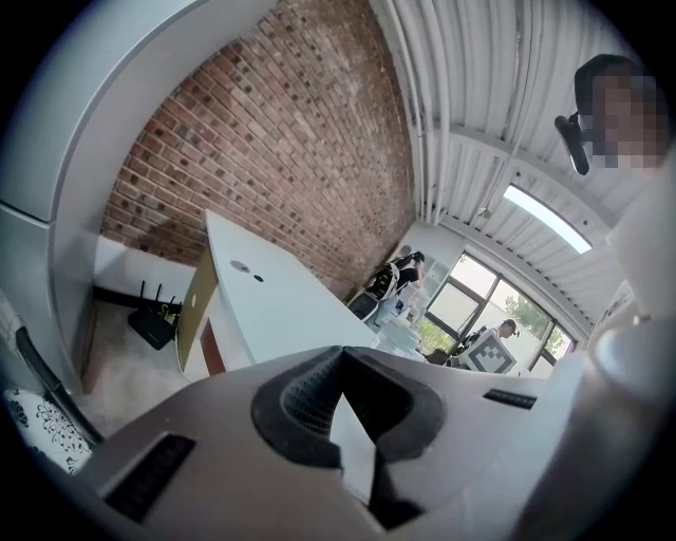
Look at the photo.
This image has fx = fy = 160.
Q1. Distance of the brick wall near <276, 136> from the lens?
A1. 0.72 m

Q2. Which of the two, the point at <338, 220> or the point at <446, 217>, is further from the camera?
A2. The point at <446, 217>

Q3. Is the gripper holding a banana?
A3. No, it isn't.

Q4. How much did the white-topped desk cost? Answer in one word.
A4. Unknown

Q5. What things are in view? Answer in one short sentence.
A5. There is a gripper, a white-topped desk, a brick wall, a black router-like box with antennas, windows, a ceiling light and some people.

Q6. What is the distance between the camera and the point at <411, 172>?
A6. 1.96 m

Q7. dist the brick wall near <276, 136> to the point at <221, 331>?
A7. 1.00 m

